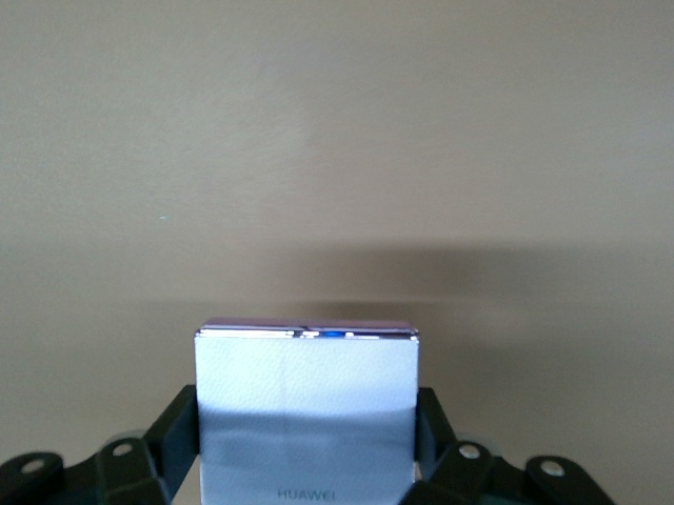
Say how far the surface at (24,45) is from the surface at (542,284). Round it.
Answer: 31 centimetres.
Where in the image can you see the phone? Answer "skip" if you can't see it.
Answer: (306,404)
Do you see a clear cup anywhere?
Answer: No.
